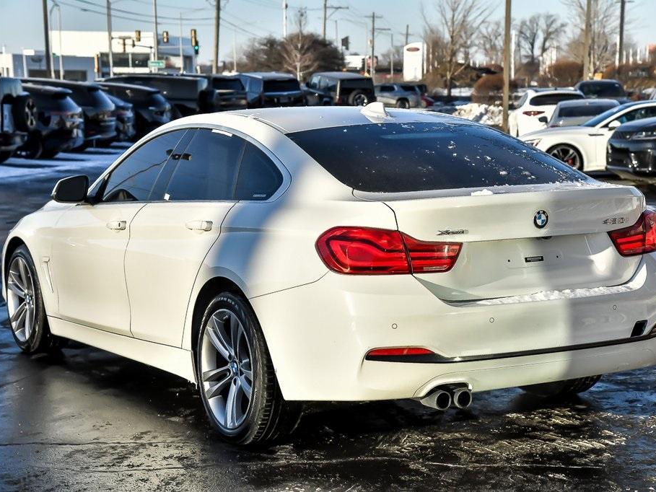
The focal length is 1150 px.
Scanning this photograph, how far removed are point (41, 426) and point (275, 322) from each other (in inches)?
57.9

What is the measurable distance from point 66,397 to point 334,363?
2066 millimetres

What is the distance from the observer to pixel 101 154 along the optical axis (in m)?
28.6

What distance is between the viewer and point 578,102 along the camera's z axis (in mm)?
25186

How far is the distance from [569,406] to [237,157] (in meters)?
1.99

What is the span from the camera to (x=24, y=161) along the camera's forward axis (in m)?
24.8

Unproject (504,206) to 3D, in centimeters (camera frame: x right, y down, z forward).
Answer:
(70, -16, 453)

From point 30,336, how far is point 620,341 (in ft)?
12.4

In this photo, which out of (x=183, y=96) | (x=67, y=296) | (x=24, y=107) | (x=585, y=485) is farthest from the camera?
(x=183, y=96)

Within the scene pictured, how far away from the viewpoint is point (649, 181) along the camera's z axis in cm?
1847

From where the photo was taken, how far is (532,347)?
180 inches

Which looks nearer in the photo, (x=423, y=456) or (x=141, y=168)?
(x=423, y=456)

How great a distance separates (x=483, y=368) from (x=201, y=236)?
1458mm

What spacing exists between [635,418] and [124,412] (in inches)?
95.7

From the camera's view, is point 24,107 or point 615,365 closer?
point 615,365

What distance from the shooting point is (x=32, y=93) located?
80.5 feet

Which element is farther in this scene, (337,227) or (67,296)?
(67,296)

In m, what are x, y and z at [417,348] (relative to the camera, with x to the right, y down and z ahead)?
(0.34, 0.39, 4.41)

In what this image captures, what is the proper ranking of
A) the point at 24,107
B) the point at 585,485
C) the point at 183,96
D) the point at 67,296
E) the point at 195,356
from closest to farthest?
the point at 585,485, the point at 195,356, the point at 67,296, the point at 24,107, the point at 183,96

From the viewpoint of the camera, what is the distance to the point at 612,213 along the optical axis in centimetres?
479

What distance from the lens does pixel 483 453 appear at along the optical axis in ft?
15.6

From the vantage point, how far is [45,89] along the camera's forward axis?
24480 millimetres

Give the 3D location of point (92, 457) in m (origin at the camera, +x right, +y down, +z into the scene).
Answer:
(-1.00, 0.89, 4.85)
